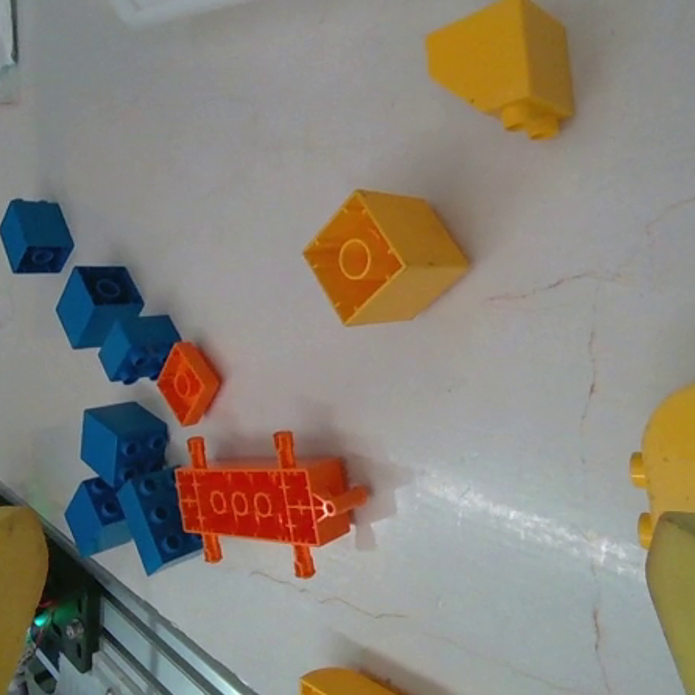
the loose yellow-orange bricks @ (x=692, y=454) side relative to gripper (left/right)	right
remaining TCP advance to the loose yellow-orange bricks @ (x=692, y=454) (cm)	4.6
